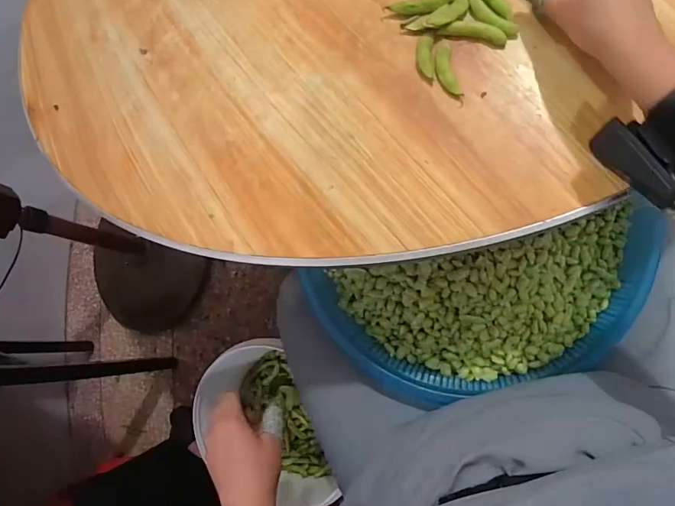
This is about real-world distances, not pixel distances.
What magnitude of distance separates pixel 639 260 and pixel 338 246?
347mm

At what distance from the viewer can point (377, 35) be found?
37.0cm

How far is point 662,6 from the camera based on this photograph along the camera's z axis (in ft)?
1.012

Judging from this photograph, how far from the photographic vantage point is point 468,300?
48.4 cm

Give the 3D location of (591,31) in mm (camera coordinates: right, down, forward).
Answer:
(163, -154, 259)

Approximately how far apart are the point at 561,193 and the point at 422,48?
0.162m

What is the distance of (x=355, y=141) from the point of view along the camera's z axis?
1.182 ft

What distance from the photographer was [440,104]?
0.347 m

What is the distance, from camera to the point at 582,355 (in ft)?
1.457

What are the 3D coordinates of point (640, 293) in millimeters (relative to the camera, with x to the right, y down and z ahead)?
(326, 48, 432)

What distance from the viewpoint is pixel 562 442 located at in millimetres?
281

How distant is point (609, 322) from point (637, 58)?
31.5 centimetres

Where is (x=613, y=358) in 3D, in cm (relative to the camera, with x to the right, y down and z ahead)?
(28.4, 11.6, 42.2)

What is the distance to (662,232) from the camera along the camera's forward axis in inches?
16.77

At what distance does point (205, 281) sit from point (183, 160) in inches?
34.56

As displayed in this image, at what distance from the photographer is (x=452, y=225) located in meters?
0.333

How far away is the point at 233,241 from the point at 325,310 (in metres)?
0.177

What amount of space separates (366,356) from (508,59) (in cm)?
33.4
